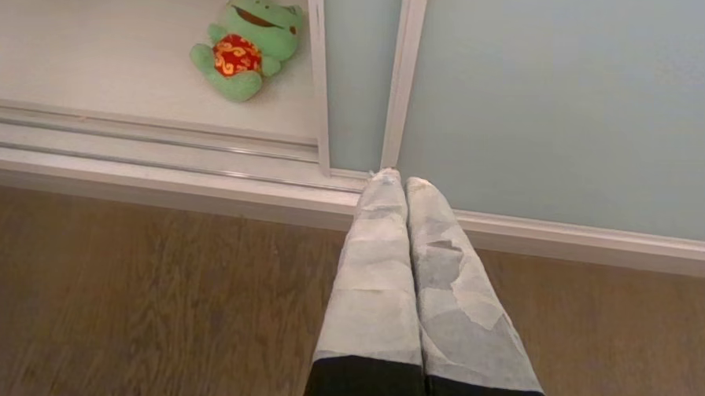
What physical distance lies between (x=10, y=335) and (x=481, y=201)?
2.154 feet

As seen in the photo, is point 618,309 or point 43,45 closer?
point 618,309

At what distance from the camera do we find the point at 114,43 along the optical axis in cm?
82.1

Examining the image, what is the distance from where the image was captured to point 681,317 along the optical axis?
0.727m

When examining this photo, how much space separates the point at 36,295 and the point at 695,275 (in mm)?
959

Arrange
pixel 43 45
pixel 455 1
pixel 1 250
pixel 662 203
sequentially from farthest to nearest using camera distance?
pixel 43 45, pixel 1 250, pixel 662 203, pixel 455 1

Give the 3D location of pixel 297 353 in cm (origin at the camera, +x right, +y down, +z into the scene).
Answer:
(-7.5, 21.1, 67.9)

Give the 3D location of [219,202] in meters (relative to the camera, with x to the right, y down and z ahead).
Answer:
(-0.196, 0.007, 0.750)

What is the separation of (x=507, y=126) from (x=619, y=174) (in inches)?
6.30

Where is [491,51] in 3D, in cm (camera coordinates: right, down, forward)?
(12.1, -12.8, 44.9)

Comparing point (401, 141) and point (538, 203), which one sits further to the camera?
point (538, 203)

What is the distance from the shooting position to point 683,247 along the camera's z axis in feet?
2.256

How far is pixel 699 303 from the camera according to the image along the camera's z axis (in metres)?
0.738

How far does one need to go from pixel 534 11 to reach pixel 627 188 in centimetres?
29.4

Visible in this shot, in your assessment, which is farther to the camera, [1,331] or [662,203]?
[1,331]

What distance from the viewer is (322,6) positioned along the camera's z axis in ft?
1.542

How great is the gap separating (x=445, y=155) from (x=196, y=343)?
0.414m

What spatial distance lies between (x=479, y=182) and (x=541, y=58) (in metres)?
0.202

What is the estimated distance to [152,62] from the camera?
805mm

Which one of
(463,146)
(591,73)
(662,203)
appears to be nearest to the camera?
(591,73)

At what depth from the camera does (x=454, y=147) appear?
0.570 meters

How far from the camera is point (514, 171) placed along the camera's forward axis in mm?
596

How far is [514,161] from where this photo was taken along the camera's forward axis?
0.578 meters
